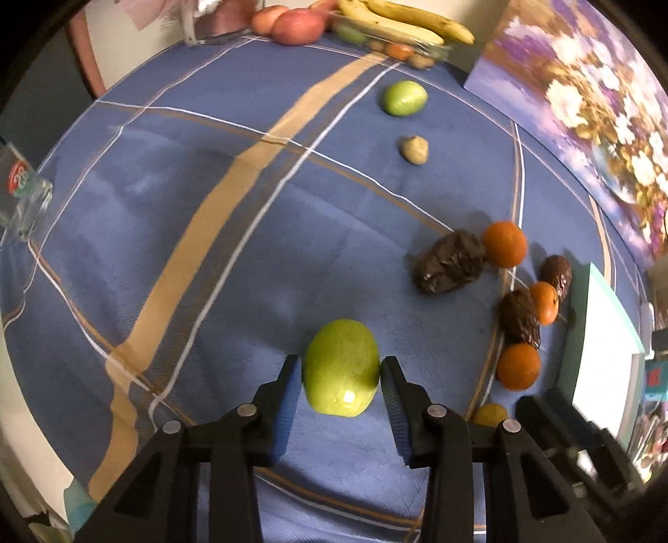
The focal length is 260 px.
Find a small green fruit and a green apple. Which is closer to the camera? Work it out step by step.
Small green fruit: at (404, 98), depth ≈ 18.4 cm
Green apple: at (342, 362), depth ≈ 11.3 cm
Comparison: 11.3 < 18.4
Closer: green apple
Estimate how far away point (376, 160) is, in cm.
18.5
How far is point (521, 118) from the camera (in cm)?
24.5
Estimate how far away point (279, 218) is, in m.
0.161
